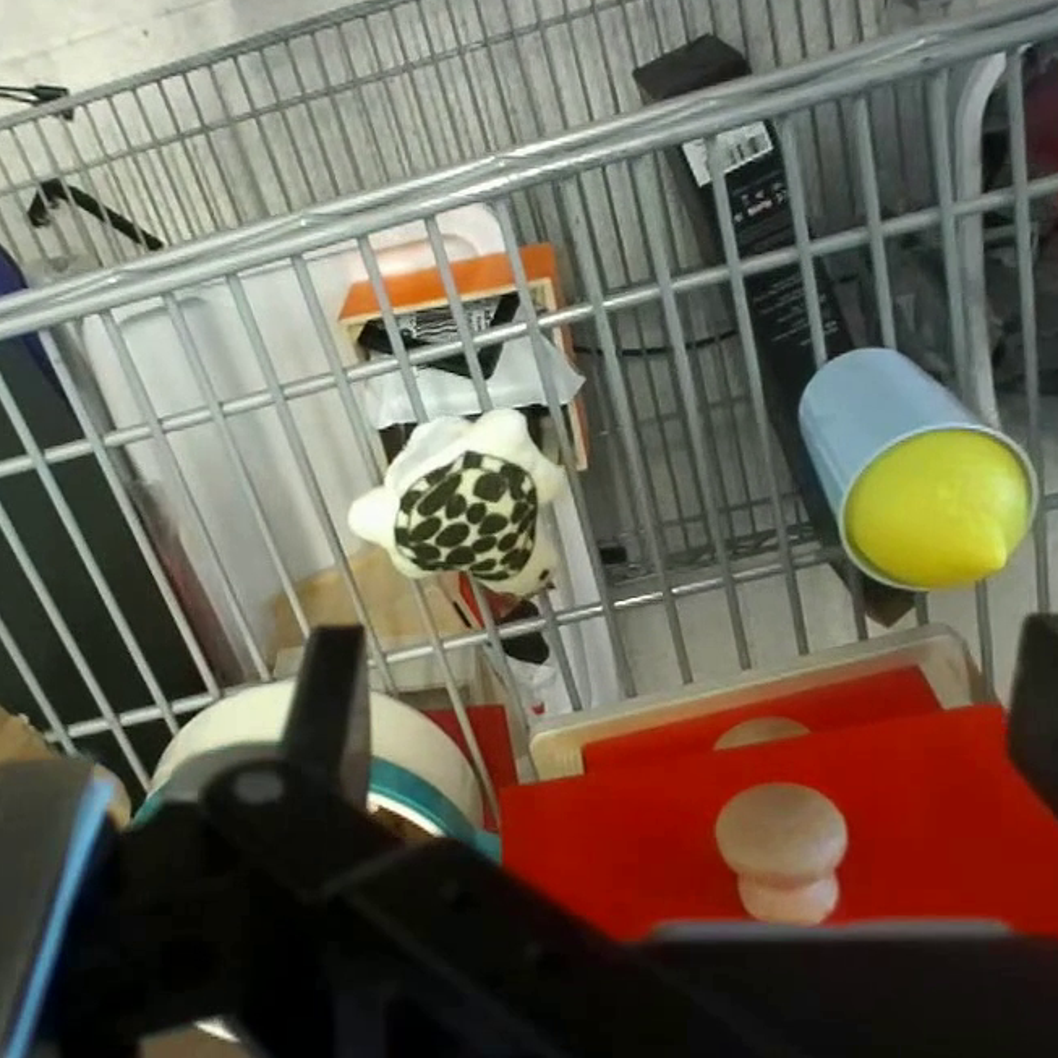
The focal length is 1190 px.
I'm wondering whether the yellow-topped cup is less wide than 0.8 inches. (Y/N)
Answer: N
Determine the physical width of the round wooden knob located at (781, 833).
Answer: Best guess: 1.0 inches.
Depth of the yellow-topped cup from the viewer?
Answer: About 11.5 inches from the camera.
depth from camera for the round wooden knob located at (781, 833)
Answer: Roughly 8.7 inches from the viewpoint.
